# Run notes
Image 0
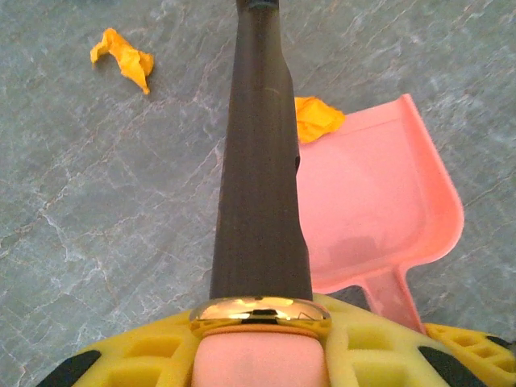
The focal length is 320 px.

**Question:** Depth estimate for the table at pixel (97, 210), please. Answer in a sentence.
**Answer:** The range from the camera to the table at pixel (97, 210) is 24.1 cm.

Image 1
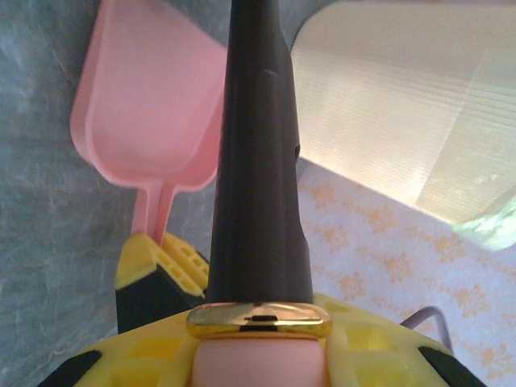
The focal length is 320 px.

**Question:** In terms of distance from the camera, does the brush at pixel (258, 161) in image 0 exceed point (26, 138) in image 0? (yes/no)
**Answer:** no

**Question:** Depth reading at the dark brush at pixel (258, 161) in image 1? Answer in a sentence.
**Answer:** Measured from the camera, the dark brush at pixel (258, 161) in image 1 is 7.6 cm away.

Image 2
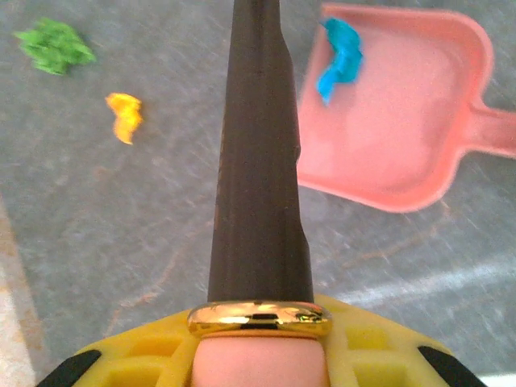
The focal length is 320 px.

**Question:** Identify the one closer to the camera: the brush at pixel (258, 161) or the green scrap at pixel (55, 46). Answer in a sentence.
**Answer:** Comparing how far the brush at pixel (258, 161) and the green scrap at pixel (55, 46) are from the camera, the nearer is the brush.

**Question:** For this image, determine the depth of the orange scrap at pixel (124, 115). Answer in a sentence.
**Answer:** Seen from the camera, the orange scrap at pixel (124, 115) lies at a depth of 31.8 cm.

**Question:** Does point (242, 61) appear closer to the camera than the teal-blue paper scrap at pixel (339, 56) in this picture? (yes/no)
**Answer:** yes

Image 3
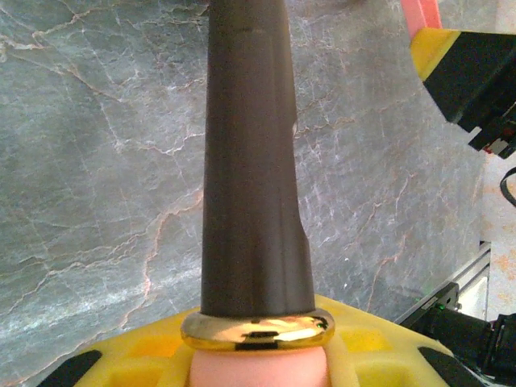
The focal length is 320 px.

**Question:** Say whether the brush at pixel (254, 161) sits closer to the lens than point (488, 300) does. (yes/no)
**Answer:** yes

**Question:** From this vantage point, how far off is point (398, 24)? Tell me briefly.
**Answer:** The camera sees point (398, 24) at a depth of 30.4 cm.

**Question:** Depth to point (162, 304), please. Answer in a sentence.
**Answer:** From the viewpoint of this photo, point (162, 304) is 16.7 cm away.

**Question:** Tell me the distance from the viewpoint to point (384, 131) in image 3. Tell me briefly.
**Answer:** The depth at point (384, 131) in image 3 is 30.5 cm.

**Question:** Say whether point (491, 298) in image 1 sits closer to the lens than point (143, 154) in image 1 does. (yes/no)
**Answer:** no

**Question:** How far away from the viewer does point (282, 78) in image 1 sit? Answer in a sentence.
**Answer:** Along the camera's viewing axis, point (282, 78) in image 1 is 9.3 cm out.

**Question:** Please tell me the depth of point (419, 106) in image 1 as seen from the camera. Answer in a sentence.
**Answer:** Point (419, 106) in image 1 lies at roughly 32.2 cm from the camera.

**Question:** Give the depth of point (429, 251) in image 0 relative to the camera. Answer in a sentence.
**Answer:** Looking through the camera, point (429, 251) in image 0 is about 21.8 cm away.

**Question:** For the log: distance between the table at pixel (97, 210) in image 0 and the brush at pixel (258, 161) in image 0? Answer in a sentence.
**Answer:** Measured point to point, the table at pixel (97, 210) in image 0 and the brush at pixel (258, 161) in image 0 are 20.1 cm apart.

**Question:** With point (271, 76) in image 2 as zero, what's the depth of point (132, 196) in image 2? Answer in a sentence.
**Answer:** Taking point (271, 76) in image 2 as the reference, point (132, 196) in image 2 is farther away by 26.0 cm.

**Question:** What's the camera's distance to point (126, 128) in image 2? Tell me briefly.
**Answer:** The depth at point (126, 128) in image 2 is 31.8 cm.

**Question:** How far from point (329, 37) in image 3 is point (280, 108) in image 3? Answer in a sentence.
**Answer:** A string stretched from point (280, 108) in image 3 to point (329, 37) in image 3 would measure 19.9 cm.

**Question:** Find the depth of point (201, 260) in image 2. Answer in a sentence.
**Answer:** Judging by eye, point (201, 260) in image 2 is 32.2 cm from the camera.

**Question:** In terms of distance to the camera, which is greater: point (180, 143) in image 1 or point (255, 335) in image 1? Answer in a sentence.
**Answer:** Looking at point (180, 143) in image 1 and point (255, 335) in image 1, the one further back is point (180, 143) in image 1.

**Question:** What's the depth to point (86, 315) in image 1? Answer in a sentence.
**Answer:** The distance between the camera and point (86, 315) in image 1 comes out to 26.9 cm.

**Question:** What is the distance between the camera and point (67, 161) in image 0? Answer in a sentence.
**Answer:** The distance between the lens and point (67, 161) in image 0 is 24.4 cm.

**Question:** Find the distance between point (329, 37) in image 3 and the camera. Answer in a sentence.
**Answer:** Judging by eye, point (329, 37) in image 3 is 23.8 cm from the camera.

